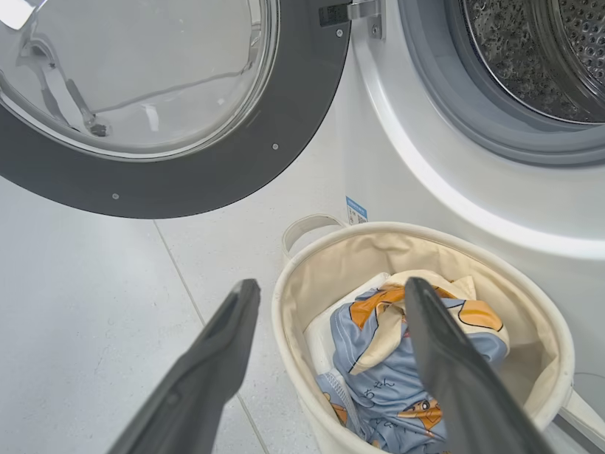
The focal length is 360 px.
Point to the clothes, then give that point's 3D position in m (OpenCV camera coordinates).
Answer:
[389, 373], at (0.081, 0.137, 0.330)

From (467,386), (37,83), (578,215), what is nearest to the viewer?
(467,386)

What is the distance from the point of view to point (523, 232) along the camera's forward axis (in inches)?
14.40

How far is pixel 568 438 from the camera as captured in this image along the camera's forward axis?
0.404 m

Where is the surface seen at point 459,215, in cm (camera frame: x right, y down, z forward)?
(18.8, -1.4, 42.4)

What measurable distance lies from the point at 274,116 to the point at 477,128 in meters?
0.241

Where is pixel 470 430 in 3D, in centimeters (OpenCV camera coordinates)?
(3.0, 3.7, 6.2)

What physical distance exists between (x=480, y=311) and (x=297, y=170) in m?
0.919

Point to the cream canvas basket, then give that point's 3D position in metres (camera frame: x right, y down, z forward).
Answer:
[334, 433], at (0.023, 0.152, 0.262)

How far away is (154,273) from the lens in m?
0.850

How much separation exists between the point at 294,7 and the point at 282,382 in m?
0.501

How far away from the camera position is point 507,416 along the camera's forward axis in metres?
0.059

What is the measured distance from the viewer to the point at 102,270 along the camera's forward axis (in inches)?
35.28

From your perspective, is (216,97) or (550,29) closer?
(216,97)

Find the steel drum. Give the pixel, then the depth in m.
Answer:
(570,39), 0.513 m

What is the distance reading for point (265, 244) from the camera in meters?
0.878

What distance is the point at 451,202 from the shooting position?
1.425ft

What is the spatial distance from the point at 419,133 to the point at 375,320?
261 mm

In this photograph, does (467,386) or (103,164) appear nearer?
(467,386)

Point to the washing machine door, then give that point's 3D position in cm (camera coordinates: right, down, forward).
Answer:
[105,91], at (-20.9, -14.5, 40.3)

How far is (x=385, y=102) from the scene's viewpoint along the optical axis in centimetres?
49.0
